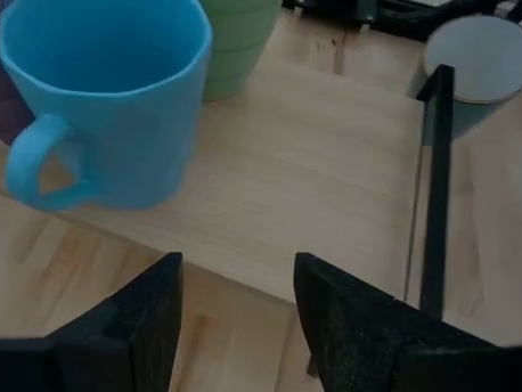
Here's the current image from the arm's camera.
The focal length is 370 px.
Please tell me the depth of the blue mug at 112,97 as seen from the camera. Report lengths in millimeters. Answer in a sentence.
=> It's roughly 131 millimeters from the lens.
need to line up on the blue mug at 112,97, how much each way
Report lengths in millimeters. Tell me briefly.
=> 46 millimeters to the left and 48 millimeters up, roughly.
